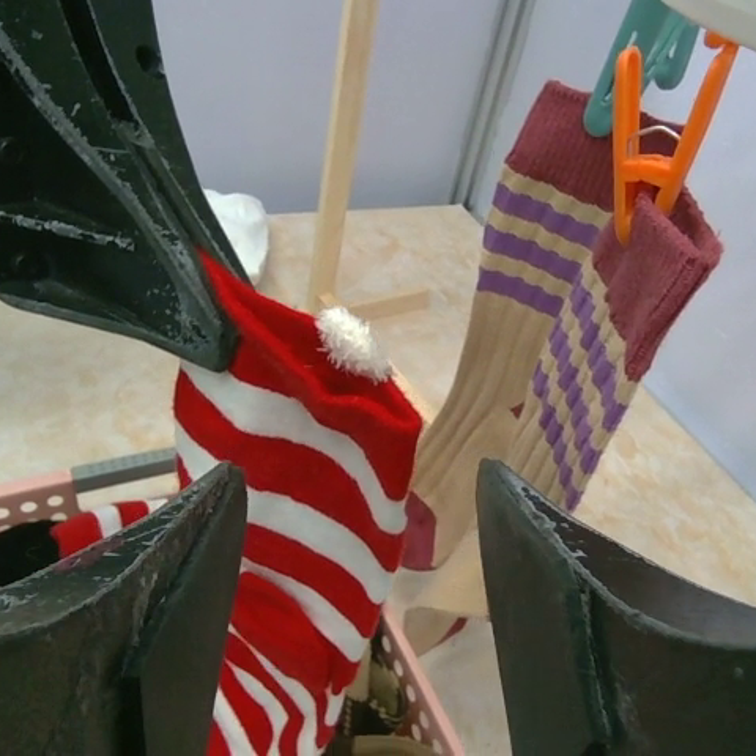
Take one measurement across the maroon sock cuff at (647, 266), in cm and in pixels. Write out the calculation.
True span ≈ 4.6 cm
Edges: (611, 322), (692, 198)
Span in pixels = √((692 − 611)² + (322 − 198)²) = 148 px
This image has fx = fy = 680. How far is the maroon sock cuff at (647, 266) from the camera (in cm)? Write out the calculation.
Depth = focal length × true span / span in pixels = 680 × 4.6 / 148 = 21.1 cm
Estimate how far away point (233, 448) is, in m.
0.171
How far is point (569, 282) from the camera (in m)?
0.319
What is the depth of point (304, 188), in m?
0.910
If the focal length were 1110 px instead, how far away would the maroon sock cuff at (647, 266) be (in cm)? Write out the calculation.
Depth = focal length × true span / span in pixels = 1110 × 4.6 / 148 = 34.5 cm
